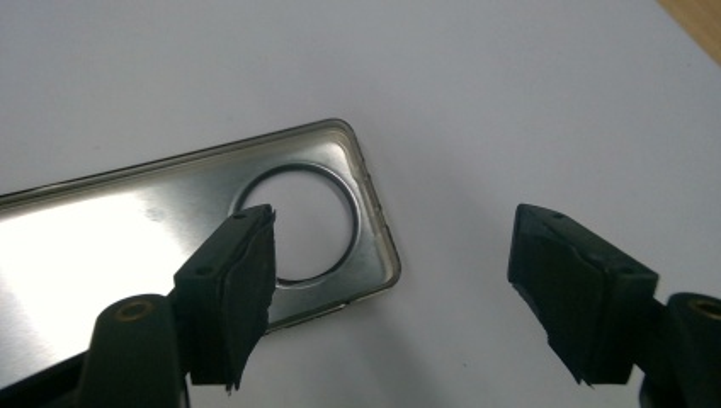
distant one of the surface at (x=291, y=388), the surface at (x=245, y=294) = the surface at (x=291, y=388)
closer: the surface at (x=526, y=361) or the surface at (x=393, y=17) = the surface at (x=526, y=361)
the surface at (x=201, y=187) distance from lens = 16 cm
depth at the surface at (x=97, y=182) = 16 cm
